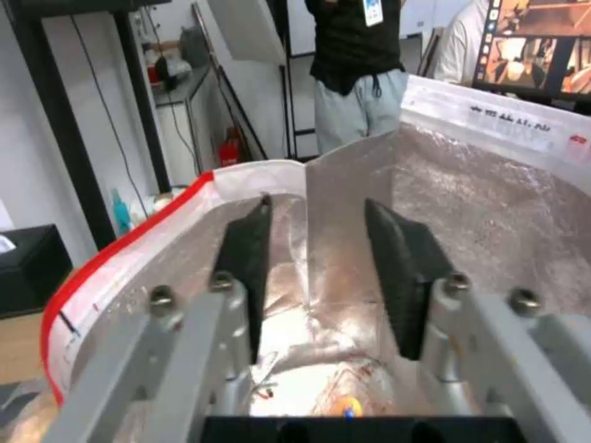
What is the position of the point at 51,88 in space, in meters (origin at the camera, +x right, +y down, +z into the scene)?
(-0.576, -0.230, 0.698)

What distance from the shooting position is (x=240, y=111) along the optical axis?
2652 mm

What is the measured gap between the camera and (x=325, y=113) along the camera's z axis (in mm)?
1329

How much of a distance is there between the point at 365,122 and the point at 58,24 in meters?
1.09

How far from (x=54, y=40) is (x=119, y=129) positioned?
1.034 ft

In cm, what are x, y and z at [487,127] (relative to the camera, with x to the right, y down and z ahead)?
(14.5, -5.2, 22.5)

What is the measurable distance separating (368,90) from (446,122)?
3.559ft

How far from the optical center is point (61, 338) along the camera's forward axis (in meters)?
0.19

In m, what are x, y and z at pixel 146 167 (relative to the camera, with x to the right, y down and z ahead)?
(-0.653, -0.169, 1.304)

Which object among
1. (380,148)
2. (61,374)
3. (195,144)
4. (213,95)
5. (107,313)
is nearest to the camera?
(61,374)

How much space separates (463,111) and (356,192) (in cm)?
11.1

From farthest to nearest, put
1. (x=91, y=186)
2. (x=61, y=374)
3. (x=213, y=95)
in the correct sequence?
(x=213, y=95), (x=91, y=186), (x=61, y=374)

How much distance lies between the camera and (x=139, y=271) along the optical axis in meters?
0.24

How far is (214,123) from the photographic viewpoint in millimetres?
2471

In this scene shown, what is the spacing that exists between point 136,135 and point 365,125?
0.98 metres

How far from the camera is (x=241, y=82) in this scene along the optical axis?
2533mm

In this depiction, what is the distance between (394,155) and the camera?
29.3 centimetres

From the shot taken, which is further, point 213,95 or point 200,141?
point 213,95

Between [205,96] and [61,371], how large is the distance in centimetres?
222.4

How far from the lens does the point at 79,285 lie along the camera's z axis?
0.20m

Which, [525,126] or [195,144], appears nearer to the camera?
[525,126]

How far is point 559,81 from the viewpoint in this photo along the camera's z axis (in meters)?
0.91

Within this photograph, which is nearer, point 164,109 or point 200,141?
point 164,109
